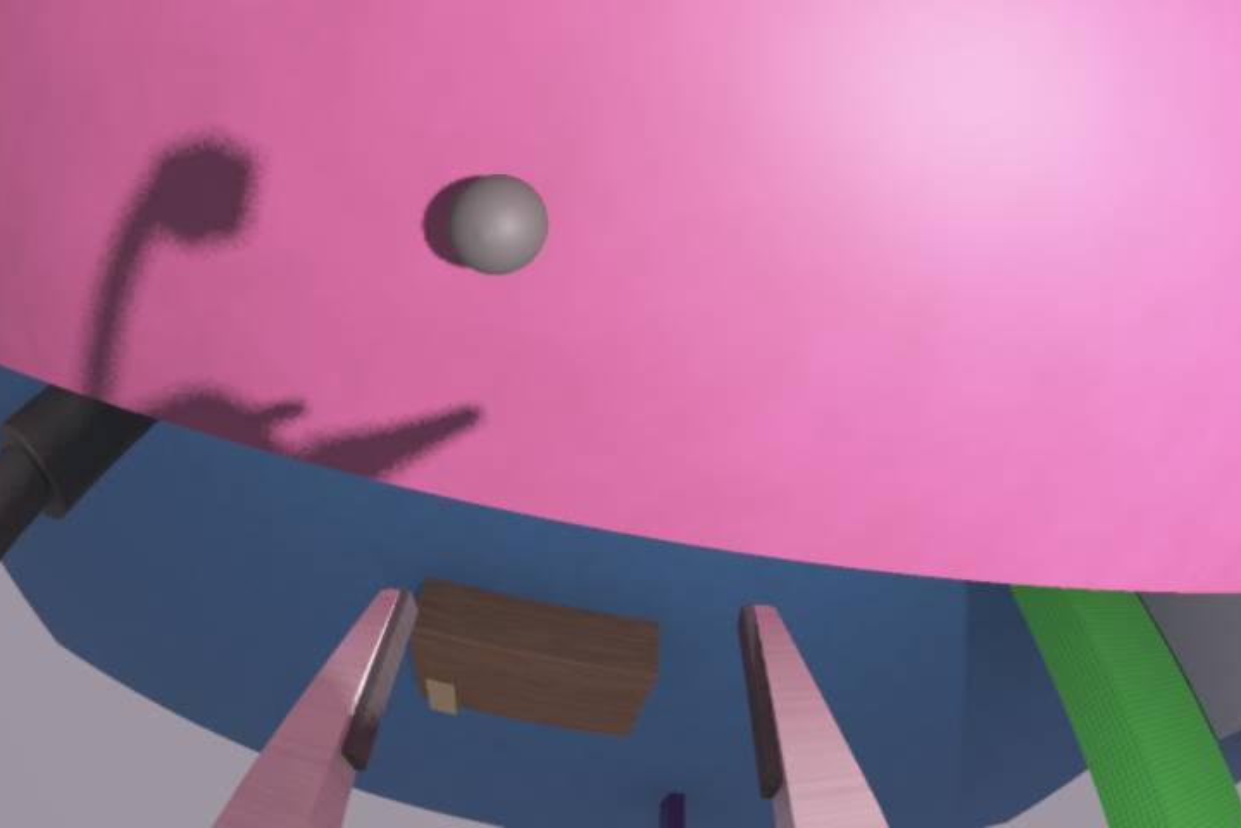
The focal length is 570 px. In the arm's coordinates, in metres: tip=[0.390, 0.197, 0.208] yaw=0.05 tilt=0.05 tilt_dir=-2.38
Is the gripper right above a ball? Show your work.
Ball: pixel (497, 225)
Spot straight below the gripper: (619, 334)
Error right in the picture ≈ -0.033 m
Error up in the picture ≈ 0.047 m
Picture right, in the arm's axes = (cos(yaw), sin(yaw)) = (cos(0.05), sin(0.05)) = (0.999, 0.050)
Picture up, in the arm's axes = (-sin(yaw), cos(yaw)) = (-0.050, 0.999)
Move = error right × picture right + error up × picture up = -0.033 × (0.999, 0.050) + 0.047 × (-0.050, 0.999) = (-0.035, 0.045) m
New position = tip + move = (0.390, 0.197) + (-0.035, 0.045) = (0.355, 0.242) m
Distance to move = √((-0.035)² + 0.045²) = 0.057 m
Lined up (within 0.02 m)? 0.057 ≥ 0.02, so no
